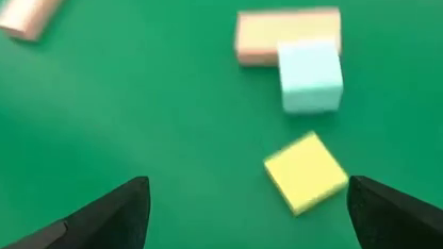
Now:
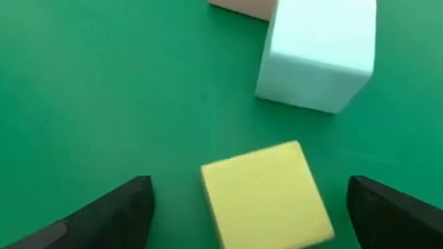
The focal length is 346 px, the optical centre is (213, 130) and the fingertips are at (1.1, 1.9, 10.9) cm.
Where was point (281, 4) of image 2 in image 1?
[281, 57]
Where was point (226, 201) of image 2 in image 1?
[284, 178]
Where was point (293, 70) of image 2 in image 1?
[301, 95]
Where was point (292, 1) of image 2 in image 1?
[286, 57]
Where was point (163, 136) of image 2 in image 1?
[235, 149]
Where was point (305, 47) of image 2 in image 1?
[301, 81]
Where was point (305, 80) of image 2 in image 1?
[309, 98]
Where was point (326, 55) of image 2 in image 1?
[315, 82]
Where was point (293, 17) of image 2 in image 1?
[290, 66]
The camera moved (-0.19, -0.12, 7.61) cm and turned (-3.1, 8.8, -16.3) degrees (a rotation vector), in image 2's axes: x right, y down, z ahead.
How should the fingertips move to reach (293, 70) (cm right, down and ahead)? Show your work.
Match in image 1: (301, 95)
Lens distortion: small
Without the rotation = (301, 95) rotated by (3.1, -8.8, 16.3) degrees = (256, 96)
Disparity in x = 256 - 293 = -37 px
Pixels from centre = 256 - 213 = 43 px
Depth = (focal length · move right - pixels from centre · move ahead) / disparity = (346 · (-0.19) - 43 · 7.61) / (-37) = (-65.74 - 327.23) / (-37) = -392.97 / (-37) = 10.6 cm
Right of the camera = (x - centre x) · depth / focal length = (293 - 213) · 10.6 / 346 = 2.5 cm
Down from the camera = (y - centre y) · depth / focal length = (70 - 130) · 10.6 / 346 = -1.8 cm
Offset = (right, down, depth) - fingertips = (2.5, -1.8, 10.6) - (1.1, 1.9, 10.9) = (1.4, -3.7, -0.3) cm
Is that point where the fingertips would close? no
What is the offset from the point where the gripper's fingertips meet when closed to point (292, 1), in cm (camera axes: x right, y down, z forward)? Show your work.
Match in image 1: (286, 57)
Lens distortion: small
Without the rotation = (286, 57) rotated by (3.1, -8.8, 16.3) degrees = (253, 55)
Disparity in y = 55 - 1 = 54 px
Pixels from centre = 55 - 130 = -75 px
Depth = (focal length · move down - pixels from centre · move ahead) / disparity = (346 · (-0.12) - (-75) · 7.61) / 54 = (-41.52 - (-570.75)) / 54 = 529.23 / 54 = 9.8 cm
Right of the camera = (x - centre x) · depth / focal length = (292 - 213) · 9.8 / 346 = 2.2 cm
Down from the camera = (y - centre y) · depth / focal length = (1 - 130) · 9.8 / 346 = -3.7 cm
Offset = (right, down, depth) - fingertips = (2.2, -3.7, 9.8) - (1.1, 1.9, 10.9) = (1.1, -5.6, -1.1) cm
Is that point where the fingertips would close? no
